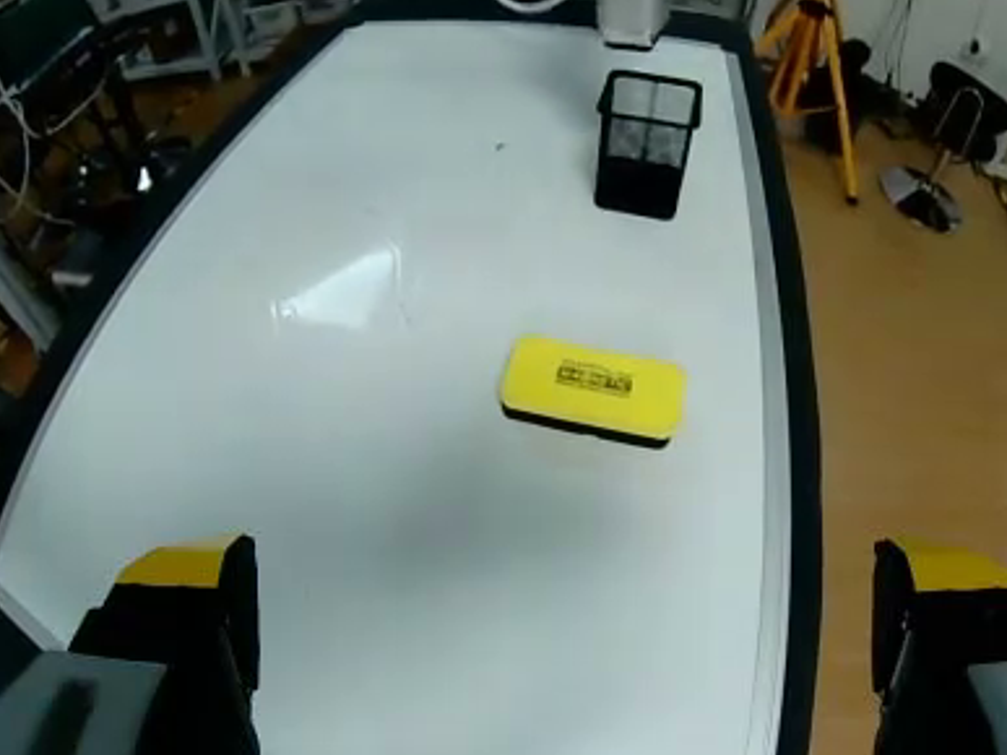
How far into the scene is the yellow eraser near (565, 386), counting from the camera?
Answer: 33.0 centimeters.
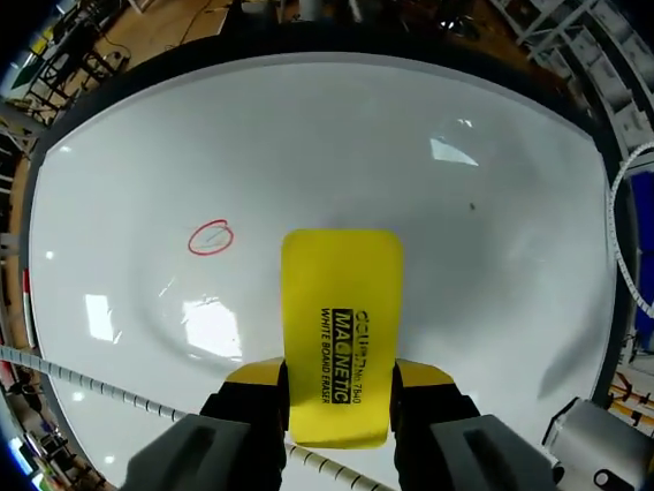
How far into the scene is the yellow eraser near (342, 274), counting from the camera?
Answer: 9.4 centimeters.
